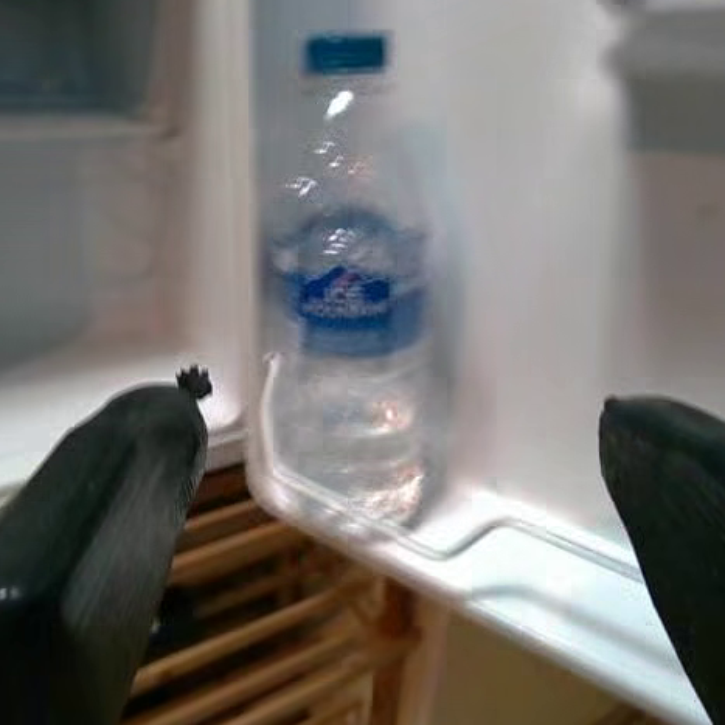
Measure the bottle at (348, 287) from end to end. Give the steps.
True size ≈ 20.4 cm
Edges: (341, 35), (355, 510)
Size in the image = √((355 − 341)² + (510 − 35)²) = 475 px
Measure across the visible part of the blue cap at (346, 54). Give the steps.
True size ≈ 2.8 cm
Edges: (305, 54), (387, 54)
Size in the image = 387 − 305 = 82 px
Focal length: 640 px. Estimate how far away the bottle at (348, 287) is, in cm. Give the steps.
Depth = focal length × true size / size in the image = 640 × 20.4 / 475 = 27.5 cm
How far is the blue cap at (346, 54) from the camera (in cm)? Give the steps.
Depth = focal length × true size / size in the image = 640 × 2.8 / 82 = 21.9 cm
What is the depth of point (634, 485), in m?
0.088
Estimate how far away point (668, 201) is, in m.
0.236
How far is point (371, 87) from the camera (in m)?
0.223
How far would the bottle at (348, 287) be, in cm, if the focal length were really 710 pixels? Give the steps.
Depth = focal length × true size / size in the image = 710 × 20.4 / 475 = 30.5 cm
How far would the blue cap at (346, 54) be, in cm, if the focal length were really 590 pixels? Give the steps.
Depth = focal length × true size / size in the image = 590 × 2.8 / 82 = 20.1 cm
